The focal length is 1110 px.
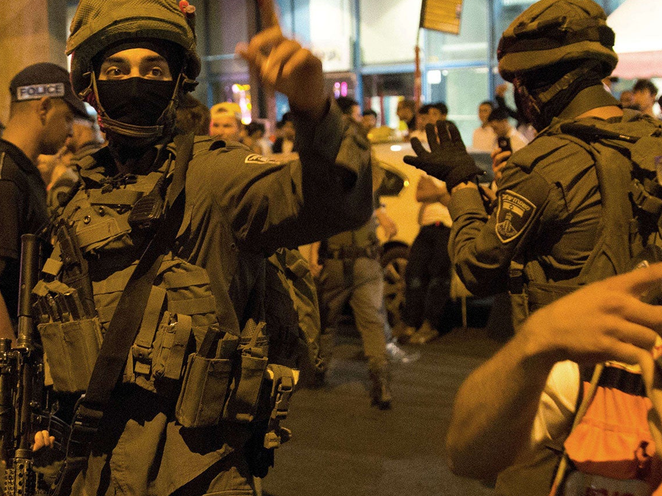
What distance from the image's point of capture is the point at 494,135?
517 inches

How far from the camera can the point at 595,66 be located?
373 cm

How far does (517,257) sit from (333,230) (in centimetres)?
117

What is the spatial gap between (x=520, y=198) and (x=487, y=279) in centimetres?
31

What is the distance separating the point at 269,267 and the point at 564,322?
1789mm

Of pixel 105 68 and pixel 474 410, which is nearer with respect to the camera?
pixel 474 410

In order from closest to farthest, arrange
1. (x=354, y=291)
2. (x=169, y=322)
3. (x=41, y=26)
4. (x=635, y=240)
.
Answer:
(x=169, y=322), (x=635, y=240), (x=354, y=291), (x=41, y=26)

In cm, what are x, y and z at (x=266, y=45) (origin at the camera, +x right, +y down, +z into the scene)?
(-13, -40, 218)

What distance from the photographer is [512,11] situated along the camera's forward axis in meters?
18.7

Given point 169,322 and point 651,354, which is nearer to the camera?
point 651,354

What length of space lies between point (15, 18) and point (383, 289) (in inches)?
861

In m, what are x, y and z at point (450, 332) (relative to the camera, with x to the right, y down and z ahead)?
(1.28, 0.91, 11.83)

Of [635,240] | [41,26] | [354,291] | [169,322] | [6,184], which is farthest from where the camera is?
[41,26]

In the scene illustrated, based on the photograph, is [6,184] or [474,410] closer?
[474,410]

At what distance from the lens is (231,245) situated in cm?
291

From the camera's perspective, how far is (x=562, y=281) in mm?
3525

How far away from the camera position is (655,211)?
3368mm

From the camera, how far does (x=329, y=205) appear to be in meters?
2.47

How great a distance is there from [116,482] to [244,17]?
2119 cm

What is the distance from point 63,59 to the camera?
26.5 meters

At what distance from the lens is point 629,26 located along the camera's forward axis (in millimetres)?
13517

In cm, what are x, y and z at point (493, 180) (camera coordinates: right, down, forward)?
(64, -26, 433)

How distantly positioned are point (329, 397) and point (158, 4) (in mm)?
6308
